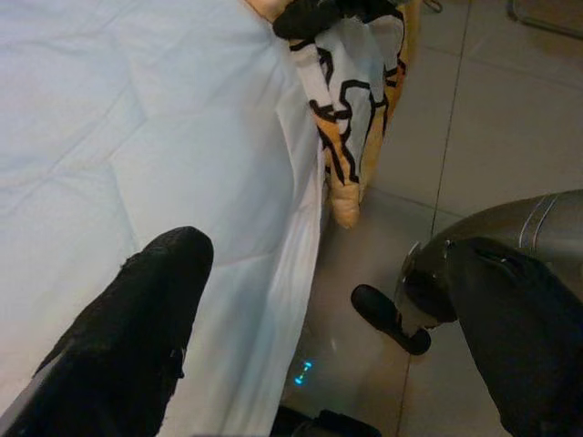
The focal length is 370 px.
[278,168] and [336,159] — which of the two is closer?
[278,168]

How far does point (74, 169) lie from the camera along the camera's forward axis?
0.734 ft

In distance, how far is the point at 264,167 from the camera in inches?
10.14

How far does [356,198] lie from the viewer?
13.26 inches

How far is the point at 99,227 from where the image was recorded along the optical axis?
212 millimetres

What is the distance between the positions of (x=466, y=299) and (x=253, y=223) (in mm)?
174

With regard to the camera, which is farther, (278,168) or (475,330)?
(278,168)

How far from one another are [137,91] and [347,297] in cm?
66.0

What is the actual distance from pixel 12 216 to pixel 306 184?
0.189 metres

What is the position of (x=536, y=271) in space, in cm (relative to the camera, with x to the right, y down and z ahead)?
(4.9, 1.0, 7.5)

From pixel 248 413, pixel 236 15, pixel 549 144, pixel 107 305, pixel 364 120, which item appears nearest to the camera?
pixel 107 305

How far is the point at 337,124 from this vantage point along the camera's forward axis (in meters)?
0.297

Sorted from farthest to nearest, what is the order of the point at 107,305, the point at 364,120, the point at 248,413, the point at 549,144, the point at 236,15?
the point at 549,144, the point at 364,120, the point at 236,15, the point at 248,413, the point at 107,305

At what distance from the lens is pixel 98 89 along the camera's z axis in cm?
24.6

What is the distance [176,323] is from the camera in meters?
0.077

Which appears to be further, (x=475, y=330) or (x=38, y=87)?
(x=38, y=87)

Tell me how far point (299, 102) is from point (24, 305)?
0.724 ft

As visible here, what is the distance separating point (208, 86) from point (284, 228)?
0.113 meters

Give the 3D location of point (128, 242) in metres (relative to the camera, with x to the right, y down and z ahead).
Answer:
(-0.096, 0.012, 0.211)

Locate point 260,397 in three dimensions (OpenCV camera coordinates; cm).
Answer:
(-2.3, 11.6, 24.3)

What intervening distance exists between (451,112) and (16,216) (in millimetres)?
974

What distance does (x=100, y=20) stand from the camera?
0.268 metres

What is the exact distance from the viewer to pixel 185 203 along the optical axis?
0.227m
